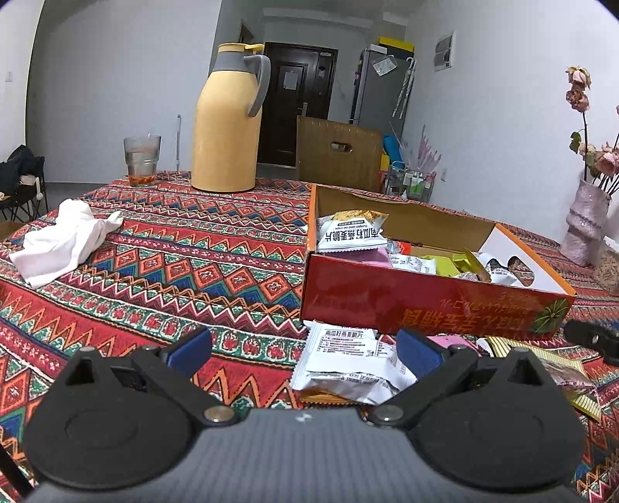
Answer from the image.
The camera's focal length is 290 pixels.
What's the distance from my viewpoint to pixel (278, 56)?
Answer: 383.9 cm
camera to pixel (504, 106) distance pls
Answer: 108.7 cm
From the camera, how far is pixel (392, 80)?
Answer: 252.3 cm
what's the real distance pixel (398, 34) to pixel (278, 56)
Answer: 200.1 cm
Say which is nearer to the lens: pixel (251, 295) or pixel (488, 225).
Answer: Pixel (251, 295)
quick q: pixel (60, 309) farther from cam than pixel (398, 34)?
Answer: No
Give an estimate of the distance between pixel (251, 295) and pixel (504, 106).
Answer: 159.8 cm
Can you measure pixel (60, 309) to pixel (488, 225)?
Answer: 59.6 cm
